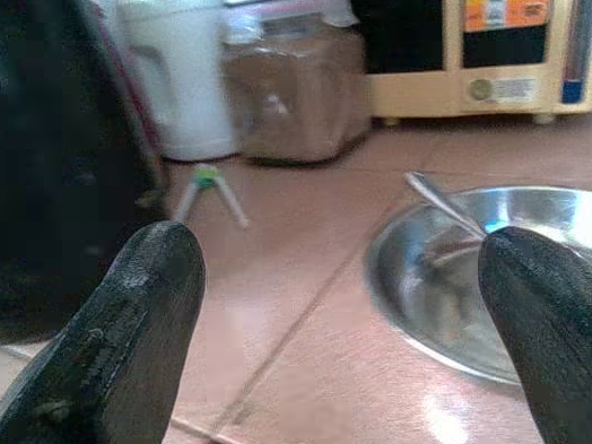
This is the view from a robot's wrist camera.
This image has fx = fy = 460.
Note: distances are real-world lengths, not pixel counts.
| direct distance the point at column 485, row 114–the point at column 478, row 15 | 10 cm. |
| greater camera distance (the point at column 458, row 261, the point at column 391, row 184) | The point at column 391, row 184. |
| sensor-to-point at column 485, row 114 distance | 46 cm. |
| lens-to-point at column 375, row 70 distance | 45 cm. |
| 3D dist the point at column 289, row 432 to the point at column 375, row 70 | 37 cm. |
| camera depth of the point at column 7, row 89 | 23 cm. |
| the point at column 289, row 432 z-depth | 17 cm. |
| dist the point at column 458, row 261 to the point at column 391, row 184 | 12 cm. |
